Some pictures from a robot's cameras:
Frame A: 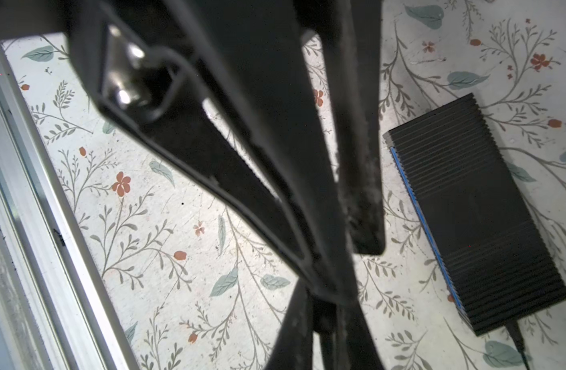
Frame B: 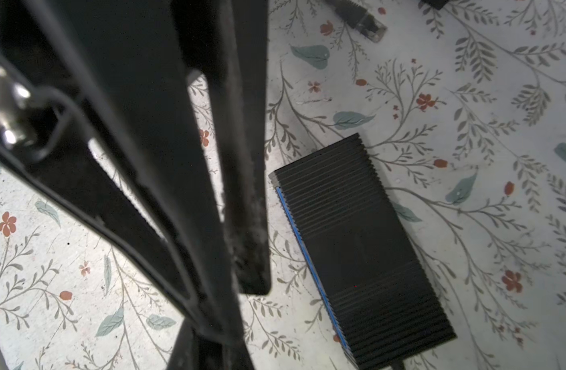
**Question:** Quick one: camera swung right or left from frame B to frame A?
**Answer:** Left.

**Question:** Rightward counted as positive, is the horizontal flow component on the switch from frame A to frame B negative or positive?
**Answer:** Negative.

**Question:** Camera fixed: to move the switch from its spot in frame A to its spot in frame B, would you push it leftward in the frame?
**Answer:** Yes.

